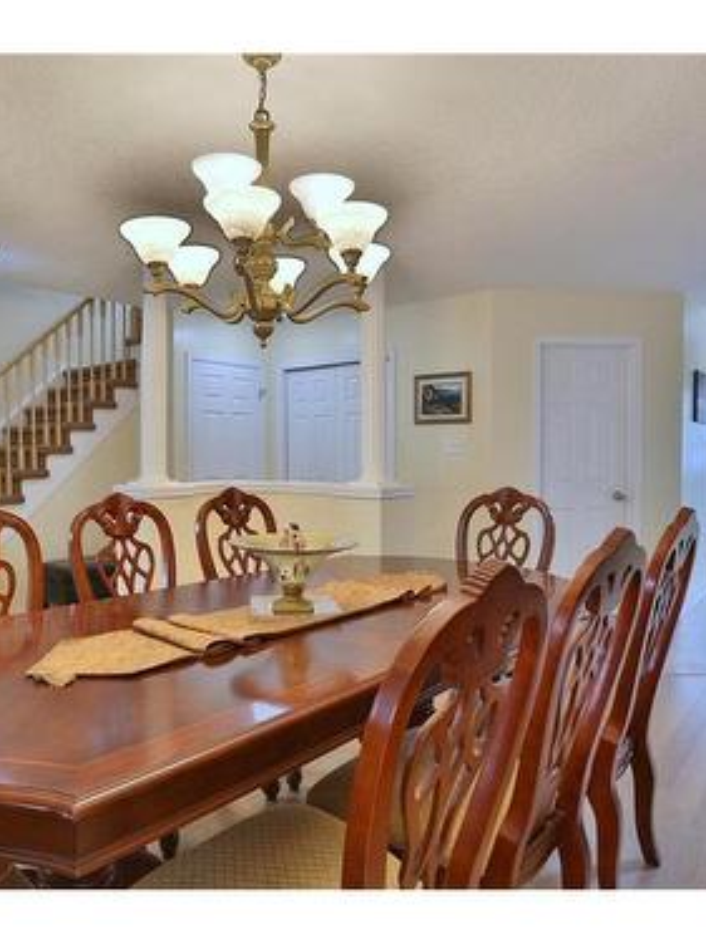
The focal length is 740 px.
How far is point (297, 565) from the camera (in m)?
1.92
